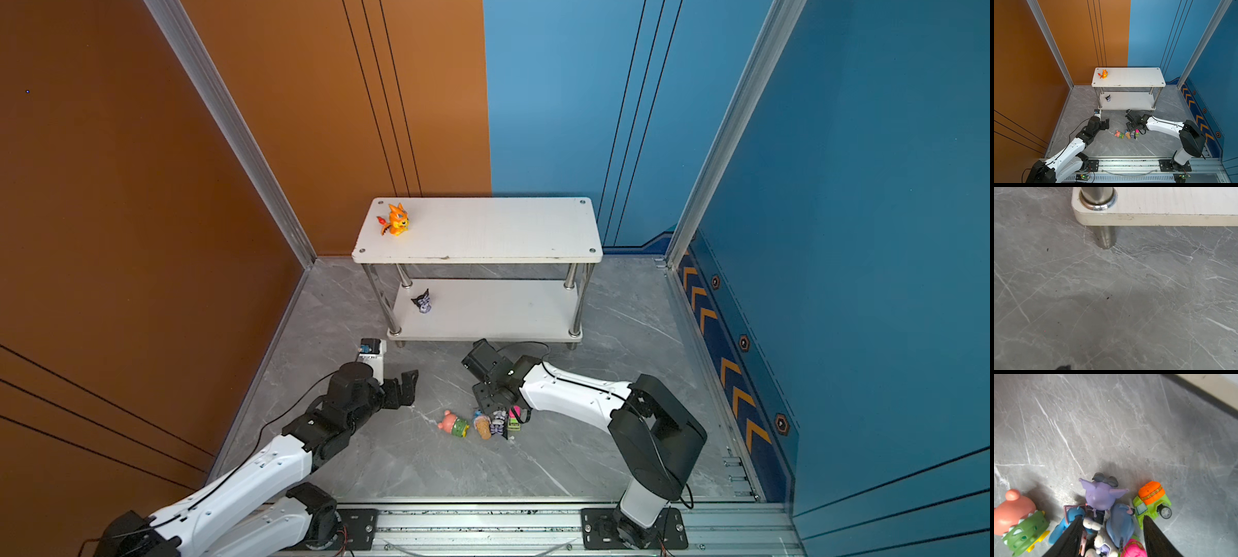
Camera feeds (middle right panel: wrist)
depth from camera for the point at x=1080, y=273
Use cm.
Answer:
Close to 23.5 cm.
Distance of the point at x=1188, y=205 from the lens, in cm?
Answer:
I'd estimate 18.1 cm.
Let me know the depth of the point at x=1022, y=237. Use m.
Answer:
Somewhere near 0.256 m.
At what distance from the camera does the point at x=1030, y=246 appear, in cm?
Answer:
About 25.1 cm.
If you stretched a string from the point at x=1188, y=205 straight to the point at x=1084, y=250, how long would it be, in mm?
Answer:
121 mm
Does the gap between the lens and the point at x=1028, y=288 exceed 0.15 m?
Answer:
yes
